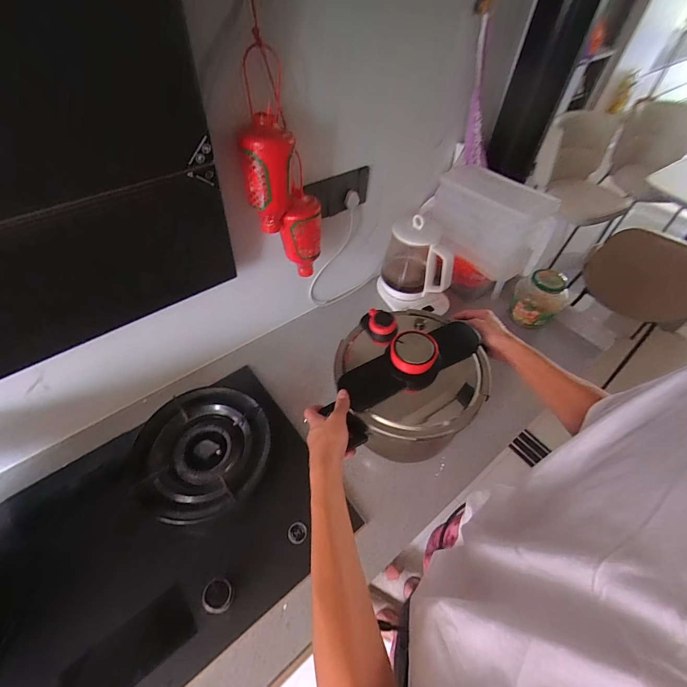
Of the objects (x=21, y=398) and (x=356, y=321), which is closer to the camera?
(x=21, y=398)

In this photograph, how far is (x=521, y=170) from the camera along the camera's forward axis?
1.402 metres

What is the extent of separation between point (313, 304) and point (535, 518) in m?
0.748

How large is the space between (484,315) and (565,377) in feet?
0.619

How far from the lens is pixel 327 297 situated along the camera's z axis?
990 millimetres

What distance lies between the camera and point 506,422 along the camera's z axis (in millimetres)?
800

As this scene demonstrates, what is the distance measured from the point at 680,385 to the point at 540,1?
99.4 centimetres

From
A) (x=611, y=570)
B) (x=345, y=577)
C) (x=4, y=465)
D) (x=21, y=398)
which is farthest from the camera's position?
(x=4, y=465)

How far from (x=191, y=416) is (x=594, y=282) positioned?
1.570 m

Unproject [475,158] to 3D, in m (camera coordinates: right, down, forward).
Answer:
(0.362, -0.506, 0.931)

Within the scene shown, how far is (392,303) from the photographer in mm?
977

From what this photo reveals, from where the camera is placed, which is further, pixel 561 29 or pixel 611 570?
pixel 561 29

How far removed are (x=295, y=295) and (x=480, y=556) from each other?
0.740m

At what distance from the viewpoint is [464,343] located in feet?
2.040

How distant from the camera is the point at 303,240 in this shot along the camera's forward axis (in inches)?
26.69

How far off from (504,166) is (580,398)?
3.819ft

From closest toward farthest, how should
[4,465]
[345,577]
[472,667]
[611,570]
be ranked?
1. [611,570]
2. [472,667]
3. [345,577]
4. [4,465]

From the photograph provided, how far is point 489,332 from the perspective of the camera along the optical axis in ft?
2.100

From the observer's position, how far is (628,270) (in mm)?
1341

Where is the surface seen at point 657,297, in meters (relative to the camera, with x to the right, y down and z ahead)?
(1.287, -0.187, 1.397)

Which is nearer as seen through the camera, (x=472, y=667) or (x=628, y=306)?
(x=472, y=667)

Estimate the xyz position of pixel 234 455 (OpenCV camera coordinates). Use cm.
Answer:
(-21.2, 21.8, 65.9)

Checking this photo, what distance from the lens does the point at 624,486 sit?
0.816 feet
